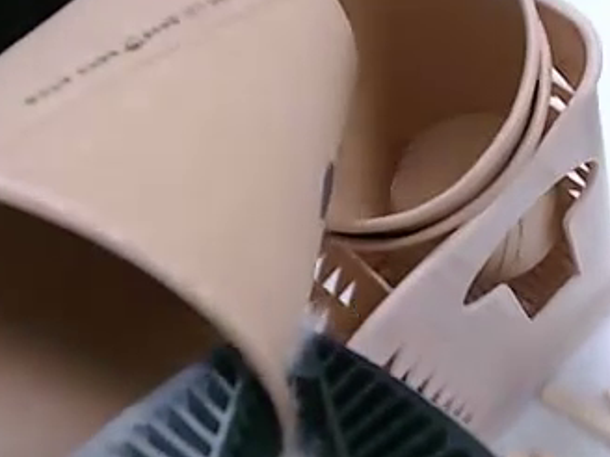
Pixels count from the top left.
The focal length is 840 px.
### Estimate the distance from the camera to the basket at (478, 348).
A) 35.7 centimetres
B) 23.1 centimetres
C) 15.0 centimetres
B

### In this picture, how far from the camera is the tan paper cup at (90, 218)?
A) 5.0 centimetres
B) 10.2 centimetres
B

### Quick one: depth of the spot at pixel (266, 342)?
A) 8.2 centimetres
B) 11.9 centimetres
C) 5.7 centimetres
B

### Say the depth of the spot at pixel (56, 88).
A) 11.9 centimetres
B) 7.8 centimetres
A

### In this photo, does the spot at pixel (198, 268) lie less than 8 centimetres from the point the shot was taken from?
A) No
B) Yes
A

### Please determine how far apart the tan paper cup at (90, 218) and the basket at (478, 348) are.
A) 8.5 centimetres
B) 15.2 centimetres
B

